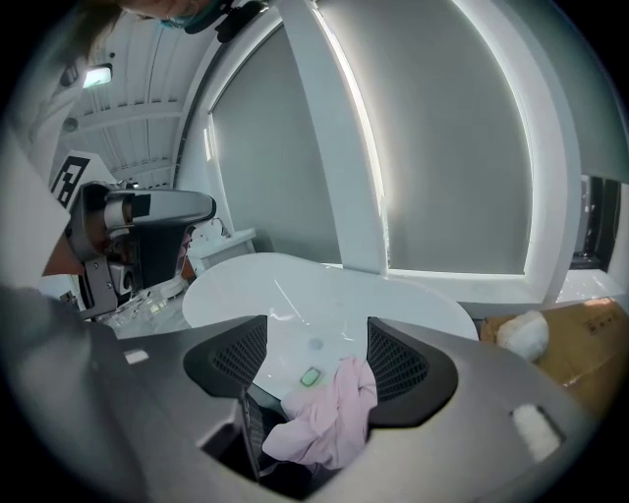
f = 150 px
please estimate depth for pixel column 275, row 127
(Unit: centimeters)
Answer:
89.6 cm.
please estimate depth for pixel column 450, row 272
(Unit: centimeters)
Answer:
60.8 cm.
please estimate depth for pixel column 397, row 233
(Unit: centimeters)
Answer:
71.8 cm.
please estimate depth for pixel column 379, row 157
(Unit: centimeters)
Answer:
63.4 cm.
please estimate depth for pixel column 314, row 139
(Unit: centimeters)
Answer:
78.1 cm.
